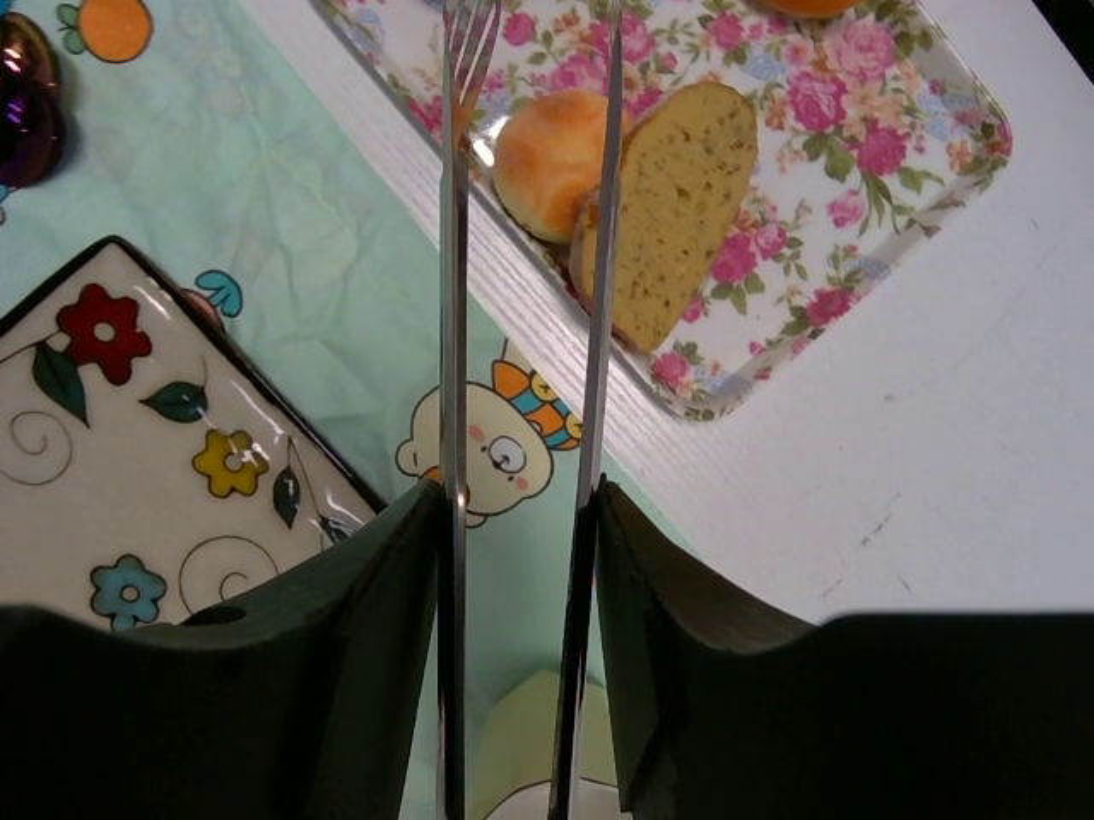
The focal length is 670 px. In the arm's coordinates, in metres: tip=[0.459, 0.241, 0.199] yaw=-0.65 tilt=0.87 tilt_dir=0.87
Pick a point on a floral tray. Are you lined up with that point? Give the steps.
Floral tray: at (882, 135)
Where the gripper would land if it went straight down: (510, 448)
Error right in the picture ~ 0.180 m
Error up in the picture ~ 0.155 m
Picture right, in the arm's axes = (cos(yaw), sin(yaw)) = (cos(-0.65), sin(-0.65)) = (0.796, -0.605)
Picture up, in the arm's axes = (-sin(yaw), cos(yaw)) = (0.605, 0.796)
Move = error right * picture right + error up * picture up = 0.180 * (0.796, -0.605) + 0.155 * (0.605, 0.796) = (0.237, 0.014) m
Target = tip + move = (0.459, 0.241) + (0.237, 0.014) = (0.696, 0.255) m
Distance to move = sqrt(0.237**2 + 0.014**2) = 0.237 m
Lined up (within 0.02 m)? 0.237 >= 0.02, so no
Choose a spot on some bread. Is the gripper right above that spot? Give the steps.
Bread: at (689, 154)
Where the gripper would land if it went straight down: (510, 448)
Error right in the picture ~ 0.073 m
Error up in the picture ~ 0.126 m
Picture right, in the arm's axes = (cos(yaw), sin(yaw)) = (cos(-0.65), sin(-0.65)) = (0.796, -0.605)
Picture up, in the arm's axes = (-sin(yaw), cos(yaw)) = (0.605, 0.796)
Move = error right * picture right + error up * picture up = 0.073 * (0.796, -0.605) + 0.126 * (0.605, 0.796) = (0.134, 0.056) m
Target = tip + move = (0.459, 0.241) + (0.134, 0.056) = (0.593, 0.297) m
Distance to move = sqrt(0.134**2 + 0.056**2) = 0.145 m
Lined up (within 0.02 m)? 0.145 >= 0.02, so no
